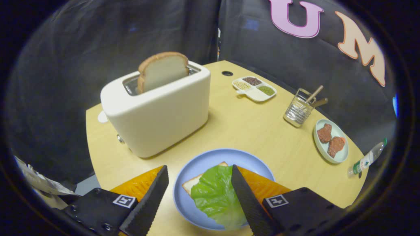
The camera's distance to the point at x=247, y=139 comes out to 34.0 cm.
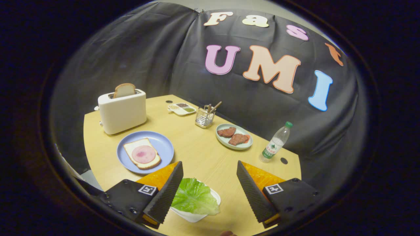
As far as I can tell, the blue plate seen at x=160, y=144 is 36.6 cm from the camera.
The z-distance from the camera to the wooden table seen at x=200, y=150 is 42.3 cm.
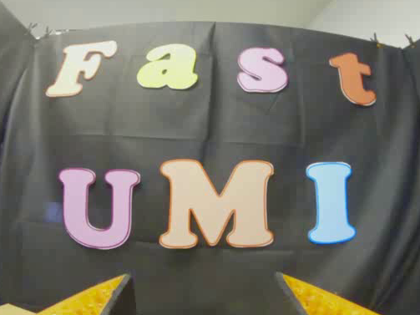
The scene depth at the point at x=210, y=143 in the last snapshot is 90.1 cm.
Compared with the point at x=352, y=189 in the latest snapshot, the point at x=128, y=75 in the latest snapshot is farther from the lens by 17.1 cm.
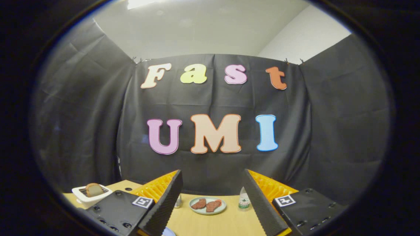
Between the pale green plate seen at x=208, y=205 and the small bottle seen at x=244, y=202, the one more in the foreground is the small bottle.
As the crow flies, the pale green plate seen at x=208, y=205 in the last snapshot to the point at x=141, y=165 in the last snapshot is 64.8 cm.
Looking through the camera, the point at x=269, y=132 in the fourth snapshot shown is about 80.8 cm away.
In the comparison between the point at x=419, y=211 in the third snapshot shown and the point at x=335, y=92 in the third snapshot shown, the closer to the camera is the point at x=419, y=211 in the third snapshot shown.
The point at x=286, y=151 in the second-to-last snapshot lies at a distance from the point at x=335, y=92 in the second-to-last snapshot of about 35.8 cm.
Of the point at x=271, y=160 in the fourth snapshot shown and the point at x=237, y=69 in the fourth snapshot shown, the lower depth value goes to the point at x=271, y=160 in the fourth snapshot shown.
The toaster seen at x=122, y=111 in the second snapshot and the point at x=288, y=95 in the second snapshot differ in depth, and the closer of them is the toaster seen at x=122, y=111 in the second snapshot.
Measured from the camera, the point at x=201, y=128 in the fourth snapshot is 85.7 cm away.
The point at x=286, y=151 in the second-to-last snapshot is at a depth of 88.7 cm.
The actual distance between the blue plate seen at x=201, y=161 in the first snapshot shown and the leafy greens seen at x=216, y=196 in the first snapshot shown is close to 9.7 cm.
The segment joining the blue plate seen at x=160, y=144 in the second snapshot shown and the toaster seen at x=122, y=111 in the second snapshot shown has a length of 21.8 cm.
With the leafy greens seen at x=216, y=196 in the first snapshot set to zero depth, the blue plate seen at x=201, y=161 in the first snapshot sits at 8.4 cm.
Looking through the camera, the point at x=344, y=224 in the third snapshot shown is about 79.3 cm away.
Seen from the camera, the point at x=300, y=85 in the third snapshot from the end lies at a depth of 46.7 cm.
